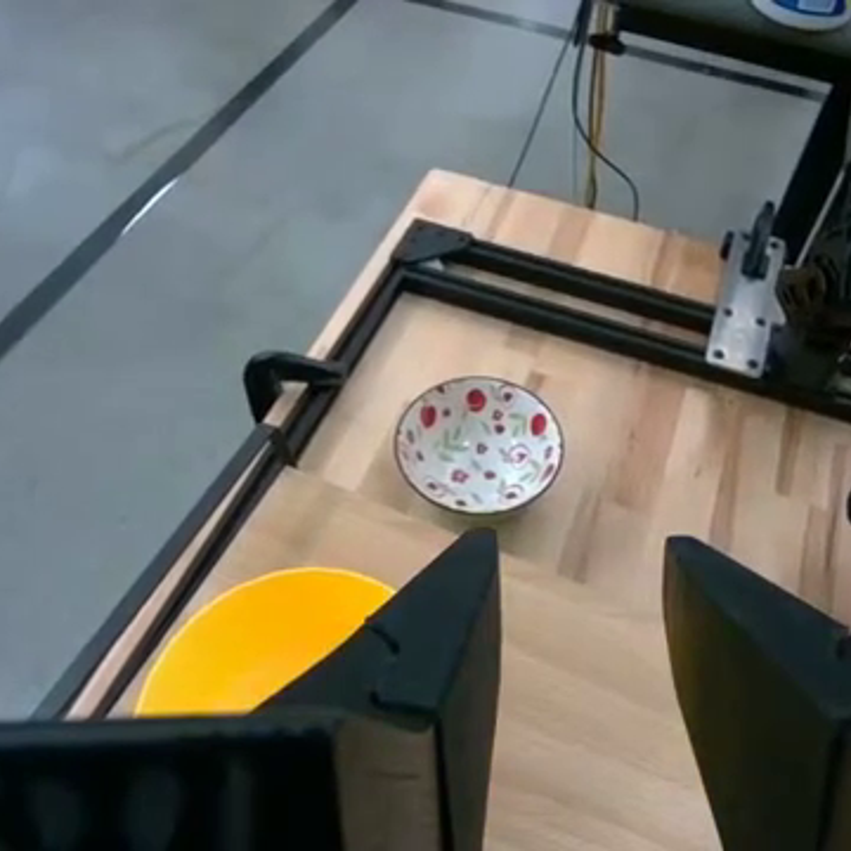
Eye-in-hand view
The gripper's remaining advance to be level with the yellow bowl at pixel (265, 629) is 19.6cm.
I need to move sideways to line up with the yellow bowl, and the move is 12.6cm to the left.
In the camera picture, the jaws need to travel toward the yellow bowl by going down.
